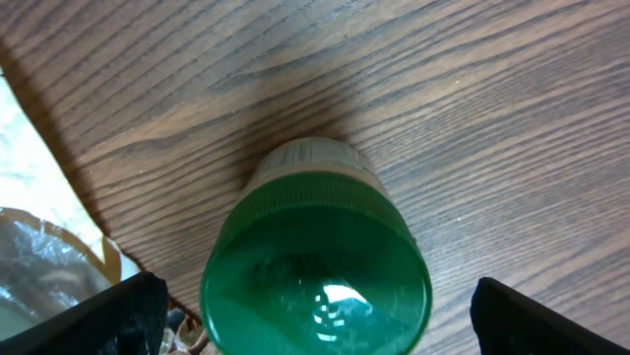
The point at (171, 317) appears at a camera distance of 17.8 cm.
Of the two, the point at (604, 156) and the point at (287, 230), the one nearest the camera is the point at (287, 230).
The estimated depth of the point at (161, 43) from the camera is 14.4 cm.
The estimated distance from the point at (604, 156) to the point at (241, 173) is 18.8 cm.
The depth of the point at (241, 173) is 16.4 cm.
